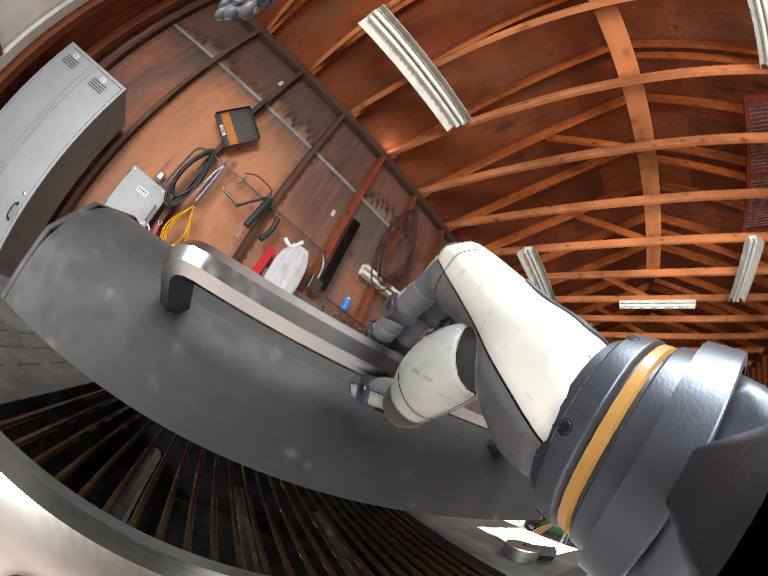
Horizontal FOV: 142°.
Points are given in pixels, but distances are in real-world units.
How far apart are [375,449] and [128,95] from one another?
2656 millimetres

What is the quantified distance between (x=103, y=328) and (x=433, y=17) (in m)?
3.097

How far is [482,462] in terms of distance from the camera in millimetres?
243

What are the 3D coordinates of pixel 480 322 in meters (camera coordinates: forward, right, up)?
(0.094, 0.030, -0.011)

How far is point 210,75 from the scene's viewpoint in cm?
181.5

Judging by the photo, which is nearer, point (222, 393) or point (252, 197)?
point (222, 393)

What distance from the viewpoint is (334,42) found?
2.231 meters

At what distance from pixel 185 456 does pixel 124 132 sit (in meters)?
2.328

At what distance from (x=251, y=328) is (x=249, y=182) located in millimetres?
2327

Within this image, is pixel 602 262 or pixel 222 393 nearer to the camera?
pixel 222 393

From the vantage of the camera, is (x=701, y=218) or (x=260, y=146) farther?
(x=701, y=218)

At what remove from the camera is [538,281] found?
3.791m

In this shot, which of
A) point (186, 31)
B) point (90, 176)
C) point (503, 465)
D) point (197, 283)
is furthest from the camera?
point (186, 31)

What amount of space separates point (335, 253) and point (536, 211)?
6.968 ft

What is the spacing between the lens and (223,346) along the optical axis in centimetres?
17.1

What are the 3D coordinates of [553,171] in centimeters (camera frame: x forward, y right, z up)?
(305.4, 196.7, 135.2)

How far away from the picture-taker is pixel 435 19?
6.528 feet

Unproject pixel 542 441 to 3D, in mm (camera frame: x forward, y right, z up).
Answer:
(62, 38, -37)

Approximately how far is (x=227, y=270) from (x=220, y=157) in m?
2.373

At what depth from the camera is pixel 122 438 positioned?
1.157ft

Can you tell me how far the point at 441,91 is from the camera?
2.094 meters

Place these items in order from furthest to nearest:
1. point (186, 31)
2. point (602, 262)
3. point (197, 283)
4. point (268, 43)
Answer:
point (602, 262) > point (268, 43) > point (186, 31) > point (197, 283)

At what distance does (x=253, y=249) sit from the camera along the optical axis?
2.187 meters
